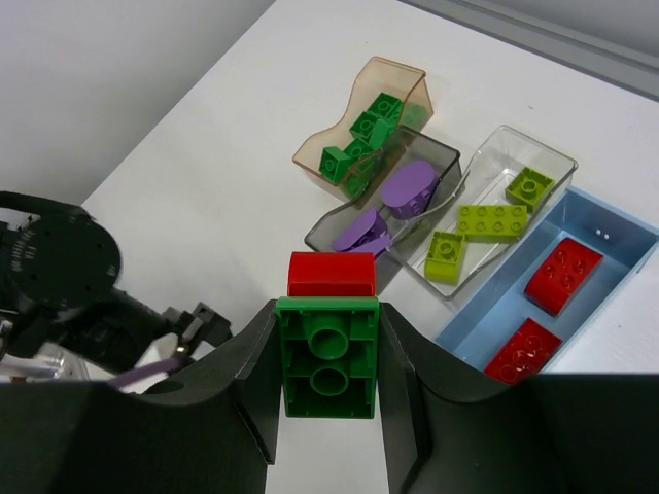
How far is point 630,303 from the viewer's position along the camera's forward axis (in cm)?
33.5

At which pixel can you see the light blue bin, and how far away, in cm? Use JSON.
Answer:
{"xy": [618, 221], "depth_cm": 30.1}

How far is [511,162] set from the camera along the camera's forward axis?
1.395ft

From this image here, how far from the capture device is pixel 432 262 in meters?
0.396

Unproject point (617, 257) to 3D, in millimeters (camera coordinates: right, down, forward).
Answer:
(239, 5, 341)

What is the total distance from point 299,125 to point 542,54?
316 millimetres

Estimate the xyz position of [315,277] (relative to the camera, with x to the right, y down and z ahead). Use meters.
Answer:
(-0.008, 0.009, 0.147)

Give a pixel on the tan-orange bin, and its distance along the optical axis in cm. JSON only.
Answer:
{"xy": [391, 64], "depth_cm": 46.0}

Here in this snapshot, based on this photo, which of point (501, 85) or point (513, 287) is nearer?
point (513, 287)

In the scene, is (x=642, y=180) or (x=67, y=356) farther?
(x=67, y=356)

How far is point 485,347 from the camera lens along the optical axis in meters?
0.361

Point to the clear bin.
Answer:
(538, 146)

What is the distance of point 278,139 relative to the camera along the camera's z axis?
58.6 centimetres

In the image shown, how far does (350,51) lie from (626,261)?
0.456 metres

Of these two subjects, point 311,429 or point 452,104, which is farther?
point 452,104

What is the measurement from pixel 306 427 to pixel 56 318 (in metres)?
0.259

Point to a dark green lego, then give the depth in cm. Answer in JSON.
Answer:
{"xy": [327, 386], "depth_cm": 13.7}

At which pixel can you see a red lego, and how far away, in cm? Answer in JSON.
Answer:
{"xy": [331, 274], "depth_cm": 14.7}

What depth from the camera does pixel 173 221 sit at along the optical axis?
611 millimetres

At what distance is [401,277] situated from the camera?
1.406 ft

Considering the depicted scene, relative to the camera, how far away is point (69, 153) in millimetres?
774

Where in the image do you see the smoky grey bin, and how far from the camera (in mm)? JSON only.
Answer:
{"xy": [332, 221], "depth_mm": 429}
